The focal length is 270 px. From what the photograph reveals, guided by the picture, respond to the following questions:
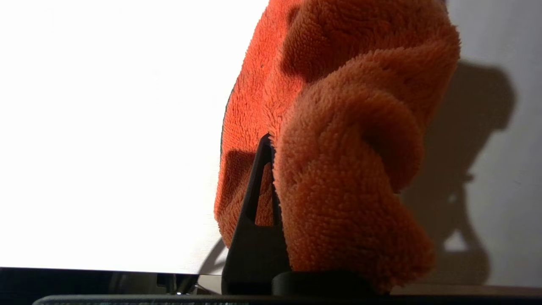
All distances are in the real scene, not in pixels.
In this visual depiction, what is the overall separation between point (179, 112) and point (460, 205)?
18.2cm

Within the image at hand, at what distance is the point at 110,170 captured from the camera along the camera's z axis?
17.0 cm

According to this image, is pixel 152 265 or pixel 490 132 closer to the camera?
pixel 490 132

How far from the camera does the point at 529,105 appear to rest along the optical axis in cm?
14.4

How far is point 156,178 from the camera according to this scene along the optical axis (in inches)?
6.73

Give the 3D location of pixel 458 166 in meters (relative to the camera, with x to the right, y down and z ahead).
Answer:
(0.111, 0.008, 0.161)

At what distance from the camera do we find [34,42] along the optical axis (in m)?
0.142

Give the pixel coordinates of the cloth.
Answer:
[338,148]

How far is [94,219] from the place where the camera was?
184 millimetres

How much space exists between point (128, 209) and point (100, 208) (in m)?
0.020

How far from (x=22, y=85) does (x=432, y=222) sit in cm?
26.0

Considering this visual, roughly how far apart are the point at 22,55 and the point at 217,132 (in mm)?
110

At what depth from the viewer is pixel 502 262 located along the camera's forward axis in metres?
0.188

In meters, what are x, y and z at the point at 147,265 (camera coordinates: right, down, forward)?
(-0.090, 0.081, 0.198)

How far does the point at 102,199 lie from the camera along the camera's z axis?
17.8cm

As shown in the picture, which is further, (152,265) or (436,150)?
(152,265)

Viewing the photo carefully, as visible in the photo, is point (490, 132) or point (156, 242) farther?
point (156, 242)

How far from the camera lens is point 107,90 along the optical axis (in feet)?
0.494
